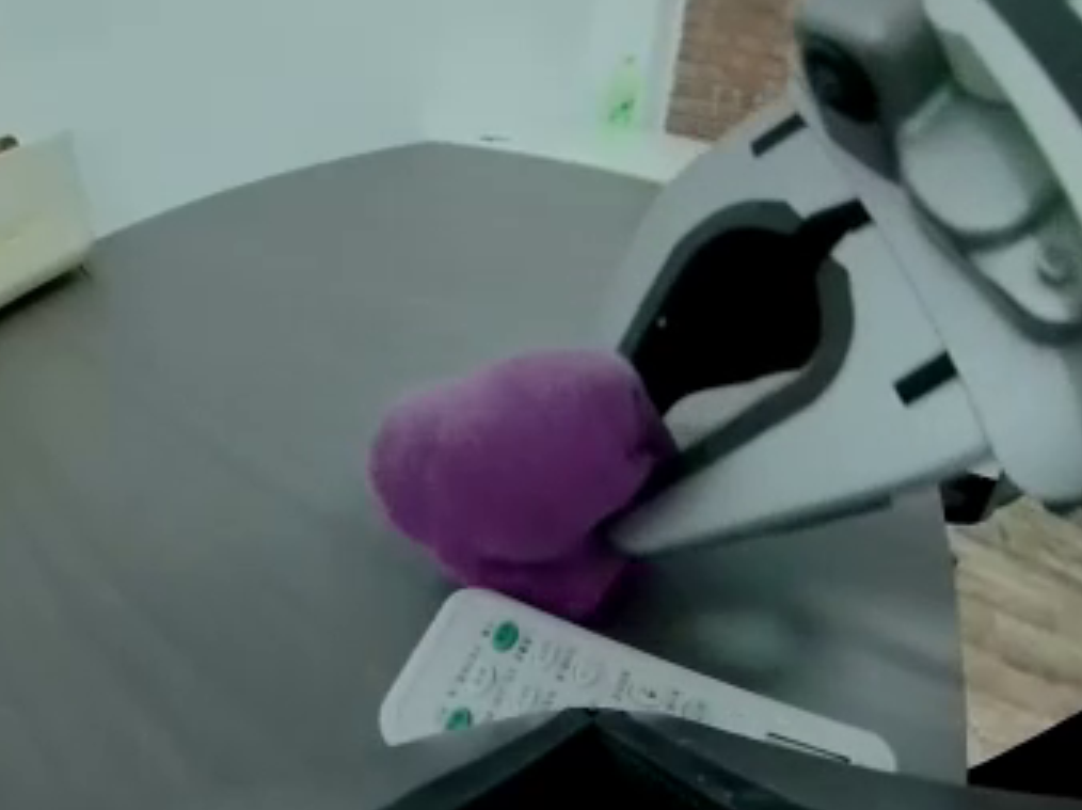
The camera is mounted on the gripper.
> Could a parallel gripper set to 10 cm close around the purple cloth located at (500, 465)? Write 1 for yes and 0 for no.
1
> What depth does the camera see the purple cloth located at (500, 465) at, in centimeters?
11.5 cm
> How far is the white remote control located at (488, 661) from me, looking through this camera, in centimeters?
11.2 cm
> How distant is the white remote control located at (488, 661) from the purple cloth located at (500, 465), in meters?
0.048 m
